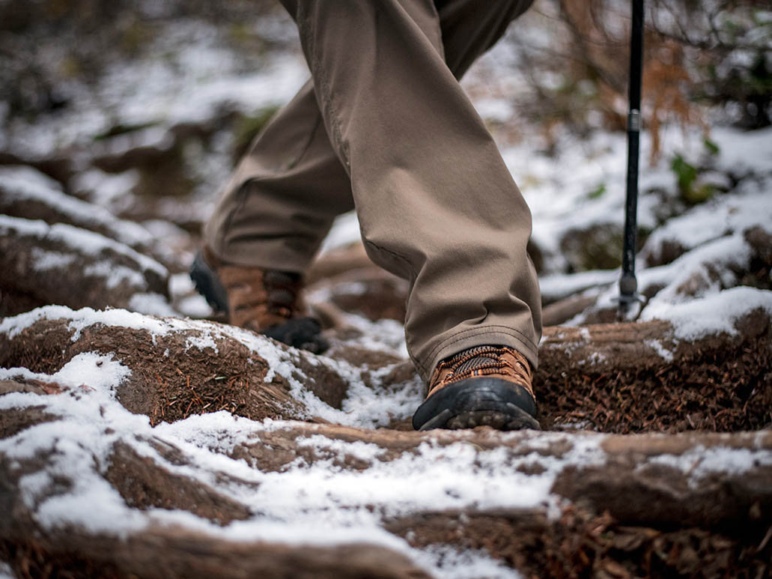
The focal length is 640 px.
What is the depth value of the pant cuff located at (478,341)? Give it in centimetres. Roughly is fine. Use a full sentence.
The distance from the camera to the pant cuff located at (478,341) is 59cm.
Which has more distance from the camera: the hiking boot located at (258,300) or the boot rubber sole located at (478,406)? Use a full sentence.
Of the boot rubber sole located at (478,406) and the hiking boot located at (258,300), the one farther from the camera is the hiking boot.
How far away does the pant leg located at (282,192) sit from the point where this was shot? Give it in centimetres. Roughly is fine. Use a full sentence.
The pant leg located at (282,192) is at a depth of 86cm.
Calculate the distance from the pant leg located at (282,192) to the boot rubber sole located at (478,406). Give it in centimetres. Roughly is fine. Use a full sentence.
The pant leg located at (282,192) and the boot rubber sole located at (478,406) sit about 45cm from each other.
